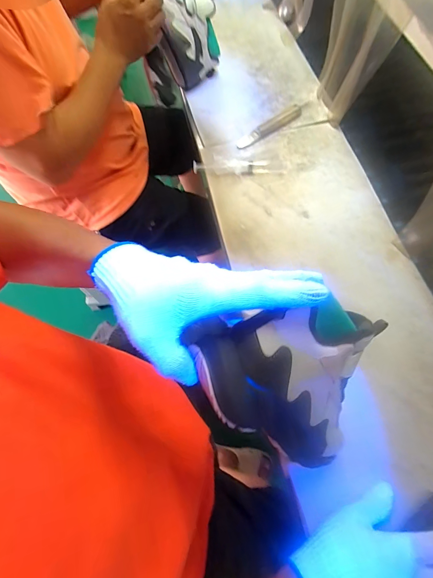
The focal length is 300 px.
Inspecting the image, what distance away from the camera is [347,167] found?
0.587 m

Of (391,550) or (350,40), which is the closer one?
(391,550)

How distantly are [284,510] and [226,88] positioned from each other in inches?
34.87

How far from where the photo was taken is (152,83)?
0.625 meters

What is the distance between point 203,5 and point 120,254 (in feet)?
2.152

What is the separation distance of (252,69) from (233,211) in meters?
0.406

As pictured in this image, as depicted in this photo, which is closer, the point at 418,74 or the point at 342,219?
the point at 342,219

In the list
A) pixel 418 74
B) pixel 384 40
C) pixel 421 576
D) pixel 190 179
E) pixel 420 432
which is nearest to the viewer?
pixel 421 576

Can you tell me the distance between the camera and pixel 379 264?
0.504 meters

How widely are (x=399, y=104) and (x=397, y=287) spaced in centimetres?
47.2

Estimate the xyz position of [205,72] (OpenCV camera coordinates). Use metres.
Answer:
(-0.026, -0.500, 0.692)

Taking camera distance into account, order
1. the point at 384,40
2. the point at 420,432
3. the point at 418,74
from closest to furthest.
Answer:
the point at 420,432
the point at 384,40
the point at 418,74

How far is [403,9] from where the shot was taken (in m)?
0.436

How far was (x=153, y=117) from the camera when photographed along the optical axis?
0.959 meters

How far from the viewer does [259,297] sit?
0.770 ft

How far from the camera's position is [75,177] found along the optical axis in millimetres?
665

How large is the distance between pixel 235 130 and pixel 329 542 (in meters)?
0.699

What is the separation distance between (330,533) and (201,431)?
0.646 feet

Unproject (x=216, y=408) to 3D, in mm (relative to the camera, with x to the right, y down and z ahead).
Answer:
(0, 96, 241)

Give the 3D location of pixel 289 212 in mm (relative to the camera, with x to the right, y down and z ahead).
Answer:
(135, -142, 559)

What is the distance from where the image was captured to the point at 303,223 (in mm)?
550

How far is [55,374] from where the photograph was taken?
0.913 ft

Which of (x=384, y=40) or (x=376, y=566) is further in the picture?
(x=384, y=40)
